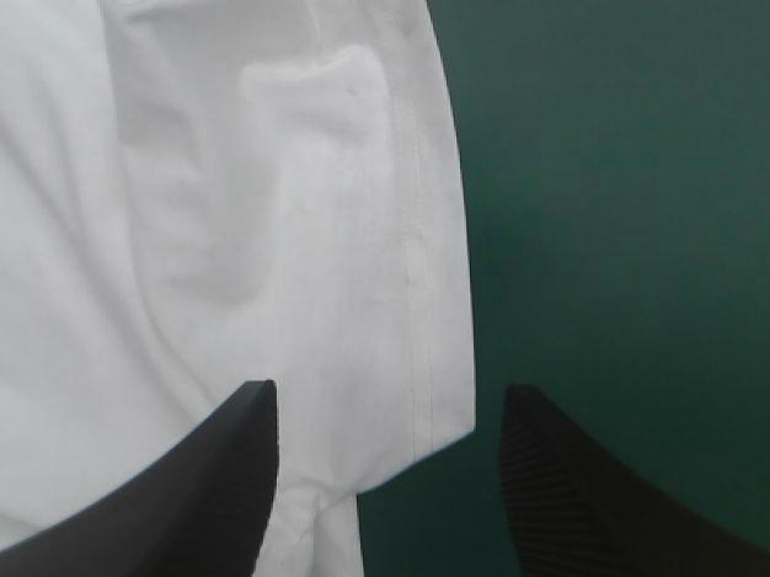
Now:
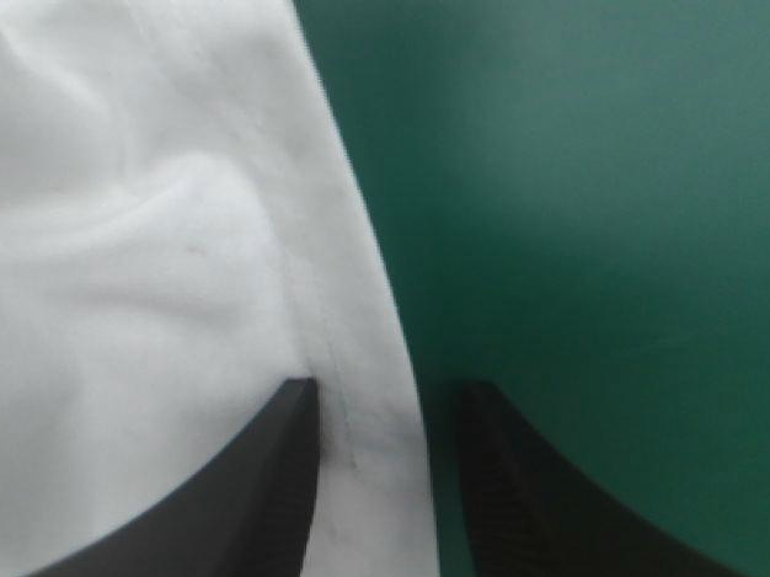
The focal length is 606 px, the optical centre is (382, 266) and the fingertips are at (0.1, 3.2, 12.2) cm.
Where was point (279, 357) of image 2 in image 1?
[384, 164]
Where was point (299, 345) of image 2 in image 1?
[395, 157]
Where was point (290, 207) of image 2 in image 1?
[400, 67]
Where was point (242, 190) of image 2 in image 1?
[375, 64]
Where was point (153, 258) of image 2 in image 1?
[329, 95]
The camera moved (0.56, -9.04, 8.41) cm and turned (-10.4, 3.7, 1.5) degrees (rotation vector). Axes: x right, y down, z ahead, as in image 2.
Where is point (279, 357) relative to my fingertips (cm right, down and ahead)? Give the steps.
In image 1: (384, 164)
Lens distortion: small
Corrected for the turn = (384, 164) rotated by (10.4, -3.7, -1.5) degrees = (340, 46)
Disparity in y = 46 - 357 = -311 px
Pixels from centre = 46 - 266 = -220 px
Depth = (focal length · move down - pixels from centre · move ahead) / disparity = (606 · (-9.04) - (-220) · 8.41) / (-311) = (-5478.24 - (-1850.2)) / (-311) = -3628.04 / (-311) = 11.7 cm
Right of the camera = (x - centre x) · depth / focal length = (279 - 382) · 11.7 / 606 = -2.0 cm
Down from the camera = (y - centre y) · depth / focal length = (357 - 266) · 11.7 / 606 = 1.8 cm
Offset = (right, down, depth) - fingertips = (-2.0, 1.8, 11.7) - (0.1, 3.2, 12.2) = (-2.1, -1.4, -0.5) cm
Between the fingers? maybe
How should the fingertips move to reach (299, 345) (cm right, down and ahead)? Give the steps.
In image 1: (395, 157)
Lens distortion: small
Corrected for the turn = (395, 157) rotated by (10.4, -3.7, -1.5) degrees = (351, 38)
Disparity in y = 38 - 345 = -307 px
Pixels from centre = 38 - 266 = -228 px
Depth = (focal length · move down - pixels from centre · move ahead) / disparity = (606 · (-9.04) - (-228) · 8.41) / (-307) = (-5478.24 - (-1917.48)) / (-307) = -3560.76 / (-307) = 11.6 cm
Right of the camera = (x - centre x) · depth / focal length = (299 - 382) · 11.6 / 606 = -1.6 cm
Down from the camera = (y - centre y) · depth / focal length = (345 - 266) · 11.6 / 606 = 1.5 cm
Offset = (right, down, depth) - fingertips = (-1.6, 1.5, 11.6) - (0.1, 3.2, 12.2) = (-1.7, -1.7, -0.6) cm
Between the fingers? maybe
